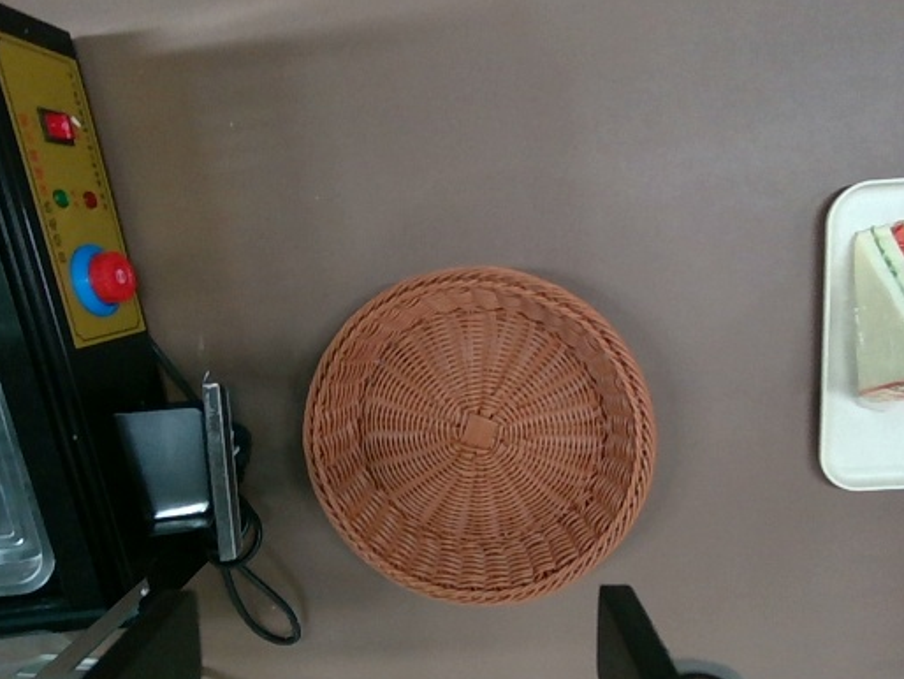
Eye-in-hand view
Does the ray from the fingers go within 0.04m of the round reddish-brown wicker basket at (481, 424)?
No

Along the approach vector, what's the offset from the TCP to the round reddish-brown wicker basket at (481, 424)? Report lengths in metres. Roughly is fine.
0.43m

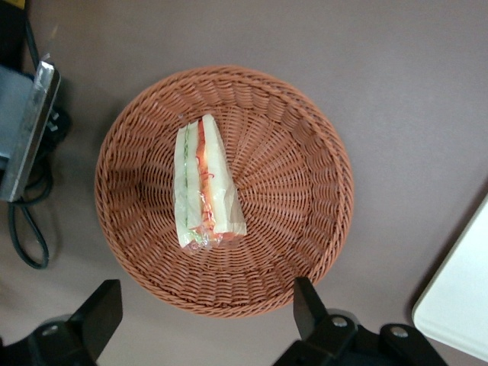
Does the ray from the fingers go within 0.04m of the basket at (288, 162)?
No

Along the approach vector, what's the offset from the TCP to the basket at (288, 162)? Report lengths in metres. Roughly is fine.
0.20m

